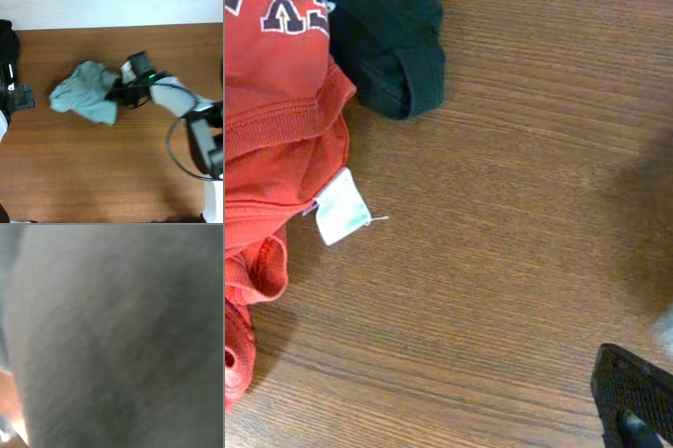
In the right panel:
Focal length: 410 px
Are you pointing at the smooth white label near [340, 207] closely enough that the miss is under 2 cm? No.
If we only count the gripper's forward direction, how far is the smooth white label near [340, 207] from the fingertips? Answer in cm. 15.4 cm or so.
